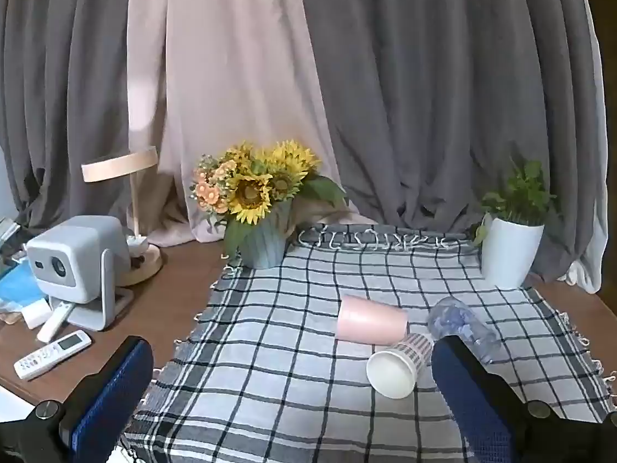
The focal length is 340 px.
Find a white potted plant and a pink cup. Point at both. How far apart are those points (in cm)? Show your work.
White potted plant: at (511, 230), depth ~ 56.7 cm
Pink cup: at (365, 321), depth ~ 48.8 cm
Difference across the image ~ 35.4 cm
Depth difference = 56.7 - 48.8 = 7.9 cm
Total distance = sqrt(difference across the image**2 + depth difference**2) = sqrt(35.4**2 + 7.9**2) = 36.3 cm
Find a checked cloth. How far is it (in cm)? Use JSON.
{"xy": [263, 413], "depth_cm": 39.5}
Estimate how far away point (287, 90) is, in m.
0.70
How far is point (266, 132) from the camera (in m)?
0.77
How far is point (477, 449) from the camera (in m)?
0.07
